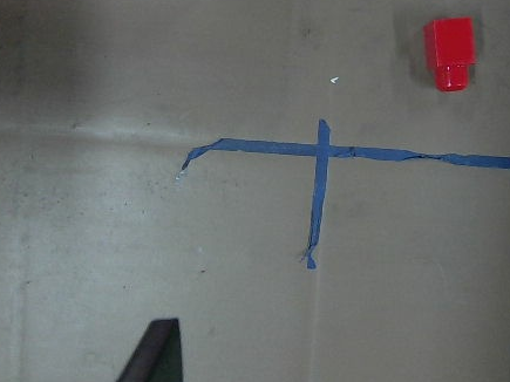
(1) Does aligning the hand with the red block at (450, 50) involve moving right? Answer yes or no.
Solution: yes
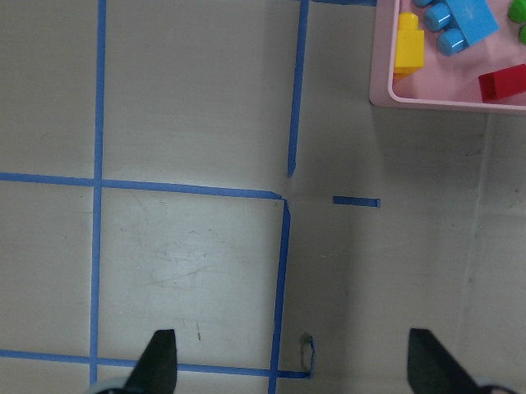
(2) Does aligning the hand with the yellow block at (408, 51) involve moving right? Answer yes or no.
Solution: yes
